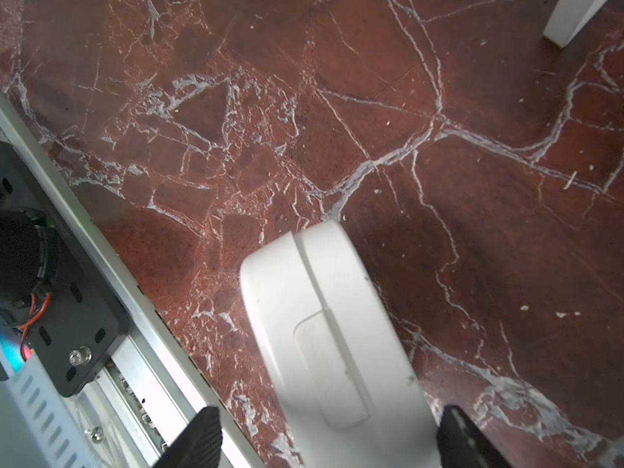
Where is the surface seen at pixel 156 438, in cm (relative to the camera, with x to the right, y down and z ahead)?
(-10.3, 12.8, 23.2)

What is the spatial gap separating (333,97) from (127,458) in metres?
0.25

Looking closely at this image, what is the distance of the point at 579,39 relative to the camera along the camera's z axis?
0.16m

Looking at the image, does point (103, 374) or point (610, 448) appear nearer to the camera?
point (610, 448)

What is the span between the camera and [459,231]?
0.17 m

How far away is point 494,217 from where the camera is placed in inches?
6.57

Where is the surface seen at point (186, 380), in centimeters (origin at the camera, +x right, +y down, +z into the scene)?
(-8.0, 8.8, 22.3)

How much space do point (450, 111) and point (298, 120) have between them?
0.09 metres

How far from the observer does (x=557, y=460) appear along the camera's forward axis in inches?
5.98

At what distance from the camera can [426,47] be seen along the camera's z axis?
18.3 centimetres

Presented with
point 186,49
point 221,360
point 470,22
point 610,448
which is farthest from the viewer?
point 186,49

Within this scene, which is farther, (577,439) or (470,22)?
(470,22)

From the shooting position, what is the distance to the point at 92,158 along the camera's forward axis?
0.874 feet

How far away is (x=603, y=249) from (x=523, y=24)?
111 mm

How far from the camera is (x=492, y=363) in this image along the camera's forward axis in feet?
0.54

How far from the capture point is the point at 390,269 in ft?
0.60

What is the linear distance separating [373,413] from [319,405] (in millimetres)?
15

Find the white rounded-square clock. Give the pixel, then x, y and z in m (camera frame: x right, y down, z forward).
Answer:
(333, 331), at (0.006, 0.026, 0.099)
